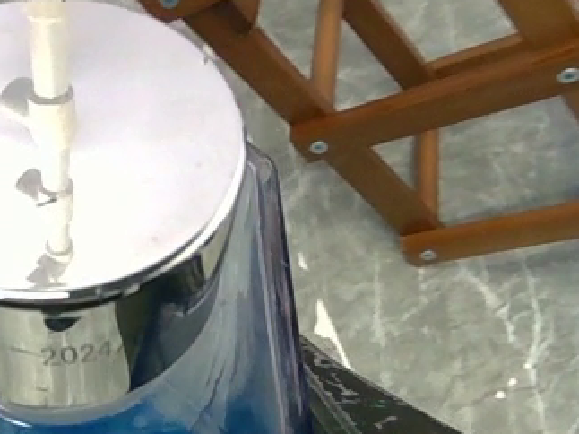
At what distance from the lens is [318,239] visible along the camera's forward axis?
1.450 ft

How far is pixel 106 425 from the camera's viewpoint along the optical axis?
0.08 m

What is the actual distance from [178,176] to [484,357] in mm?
371

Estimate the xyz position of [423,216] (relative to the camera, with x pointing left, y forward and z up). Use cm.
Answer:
(-6.7, 42.8, 0.0)

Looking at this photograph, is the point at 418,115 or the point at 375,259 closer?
the point at 418,115

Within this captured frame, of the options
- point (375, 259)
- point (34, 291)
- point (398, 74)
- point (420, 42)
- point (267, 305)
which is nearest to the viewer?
point (34, 291)

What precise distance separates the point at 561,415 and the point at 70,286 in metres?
0.39

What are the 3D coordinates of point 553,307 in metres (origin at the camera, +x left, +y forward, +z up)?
(-0.136, 0.453, -0.048)

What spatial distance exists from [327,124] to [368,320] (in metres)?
0.12

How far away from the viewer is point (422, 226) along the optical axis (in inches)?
17.04

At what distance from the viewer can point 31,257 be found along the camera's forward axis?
73 millimetres

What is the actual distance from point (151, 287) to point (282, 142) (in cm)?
39.8

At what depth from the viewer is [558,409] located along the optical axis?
0.42m

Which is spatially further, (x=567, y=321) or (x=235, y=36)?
(x=567, y=321)

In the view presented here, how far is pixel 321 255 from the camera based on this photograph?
0.44 metres

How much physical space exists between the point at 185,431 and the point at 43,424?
0.62 inches

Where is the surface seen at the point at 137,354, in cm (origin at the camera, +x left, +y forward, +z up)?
(1.6, 8.2, -1.5)

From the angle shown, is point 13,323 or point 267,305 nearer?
point 13,323

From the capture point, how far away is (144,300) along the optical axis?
0.08 m

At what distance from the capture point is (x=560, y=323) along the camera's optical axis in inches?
17.67

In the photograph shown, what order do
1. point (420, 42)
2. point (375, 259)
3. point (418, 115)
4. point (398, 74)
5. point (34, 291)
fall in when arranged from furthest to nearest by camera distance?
point (420, 42) > point (398, 74) > point (375, 259) > point (418, 115) > point (34, 291)

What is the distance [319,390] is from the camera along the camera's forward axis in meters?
0.10

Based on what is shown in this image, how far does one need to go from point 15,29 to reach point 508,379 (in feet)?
1.24
